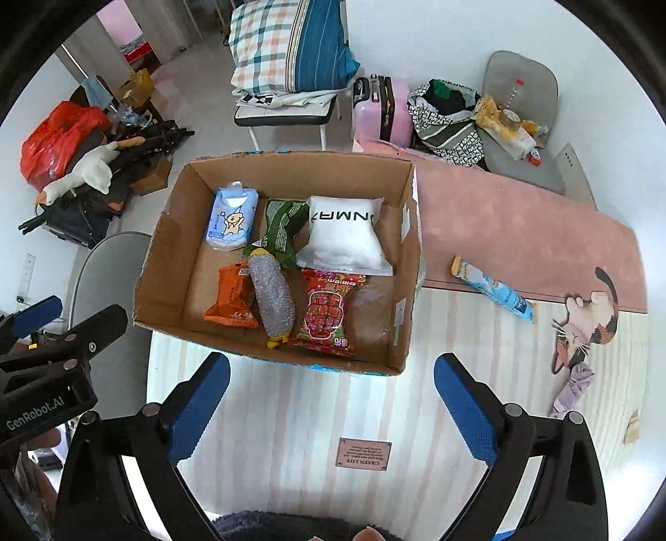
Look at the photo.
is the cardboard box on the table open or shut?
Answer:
open
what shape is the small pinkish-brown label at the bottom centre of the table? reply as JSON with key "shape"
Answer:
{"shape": "rectangle"}
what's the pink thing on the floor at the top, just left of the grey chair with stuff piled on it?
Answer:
It's a pink suitcase.
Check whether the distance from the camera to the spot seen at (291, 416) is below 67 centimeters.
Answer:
yes
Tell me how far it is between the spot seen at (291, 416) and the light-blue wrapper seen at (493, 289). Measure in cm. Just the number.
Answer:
35.4
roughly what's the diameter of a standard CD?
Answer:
about 12 cm
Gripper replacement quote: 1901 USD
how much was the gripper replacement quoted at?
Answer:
1901 USD
